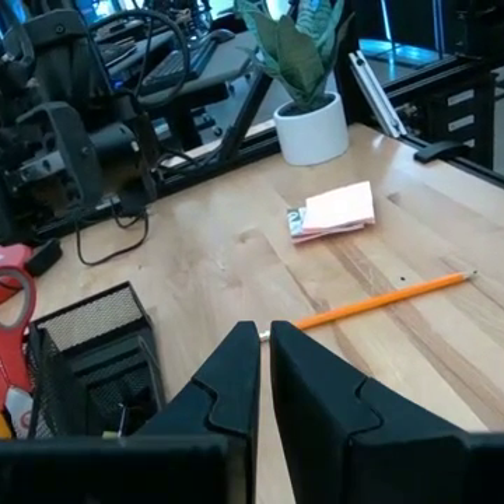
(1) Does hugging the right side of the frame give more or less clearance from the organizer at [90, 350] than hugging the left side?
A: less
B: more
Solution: B
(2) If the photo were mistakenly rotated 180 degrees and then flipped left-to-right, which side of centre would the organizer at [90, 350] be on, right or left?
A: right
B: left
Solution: B
